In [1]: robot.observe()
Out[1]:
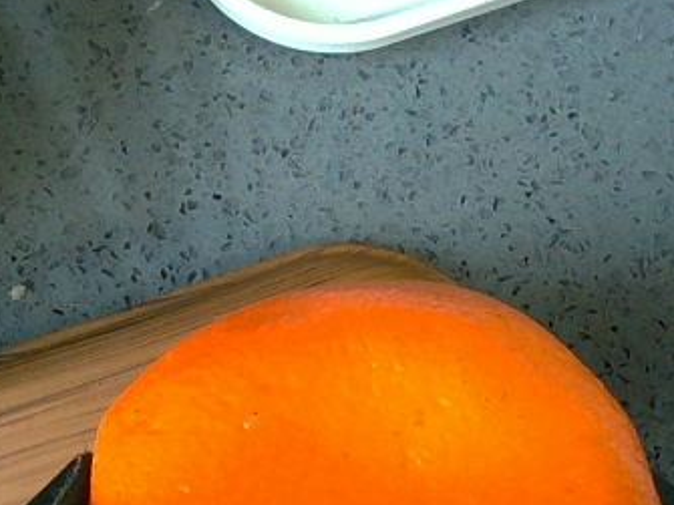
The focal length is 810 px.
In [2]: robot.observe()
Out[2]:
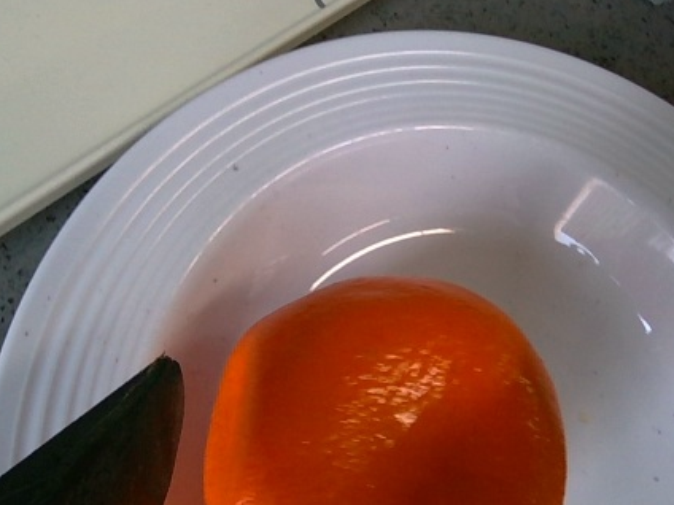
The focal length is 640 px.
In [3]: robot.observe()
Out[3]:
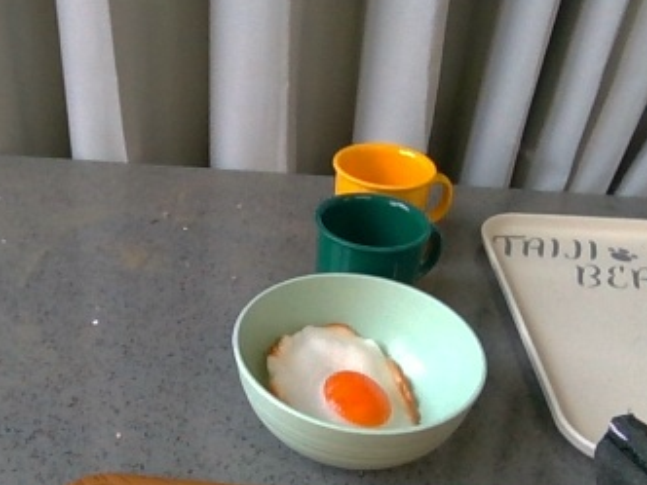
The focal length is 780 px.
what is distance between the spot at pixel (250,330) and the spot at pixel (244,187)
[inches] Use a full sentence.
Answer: As the crow flies, the spot at pixel (250,330) to the spot at pixel (244,187) is 10.7 in.
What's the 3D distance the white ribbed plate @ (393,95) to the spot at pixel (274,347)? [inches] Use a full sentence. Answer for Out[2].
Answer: The 3D distance between the white ribbed plate @ (393,95) and the spot at pixel (274,347) comes to 3.3 in.
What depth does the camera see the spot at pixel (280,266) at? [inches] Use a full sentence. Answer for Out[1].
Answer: Judging by eye, the spot at pixel (280,266) is 5.9 in from the camera.
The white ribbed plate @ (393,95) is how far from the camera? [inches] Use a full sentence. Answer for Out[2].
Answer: The depth at the white ribbed plate @ (393,95) is 6.7 in.
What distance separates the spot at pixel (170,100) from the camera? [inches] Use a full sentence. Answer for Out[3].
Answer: Looking through the camera, the spot at pixel (170,100) is about 27.4 in away.
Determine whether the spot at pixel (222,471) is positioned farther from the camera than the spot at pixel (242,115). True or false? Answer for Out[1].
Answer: False
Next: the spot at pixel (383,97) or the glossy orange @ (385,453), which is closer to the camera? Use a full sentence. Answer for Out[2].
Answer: Of the spot at pixel (383,97) and the glossy orange @ (385,453), the camera is closer to the glossy orange @ (385,453).
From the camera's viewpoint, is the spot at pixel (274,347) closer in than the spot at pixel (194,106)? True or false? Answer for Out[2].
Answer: True
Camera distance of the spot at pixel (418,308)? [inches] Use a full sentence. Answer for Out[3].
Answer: In camera coordinates, the spot at pixel (418,308) has a depth of 17.9 in.
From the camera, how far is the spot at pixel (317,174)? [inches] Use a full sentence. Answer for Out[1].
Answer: Relative to the camera, the spot at pixel (317,174) sits at a depth of 6.5 in.
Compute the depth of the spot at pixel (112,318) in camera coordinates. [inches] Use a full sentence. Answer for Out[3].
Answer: Relative to the camera, the spot at pixel (112,318) sits at a depth of 19.4 in.
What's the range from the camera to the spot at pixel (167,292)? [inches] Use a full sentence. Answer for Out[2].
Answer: From where the picture was taken, the spot at pixel (167,292) is about 5.8 in away.
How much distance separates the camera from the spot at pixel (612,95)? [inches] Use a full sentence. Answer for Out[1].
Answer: The spot at pixel (612,95) is at a depth of 7.0 in.
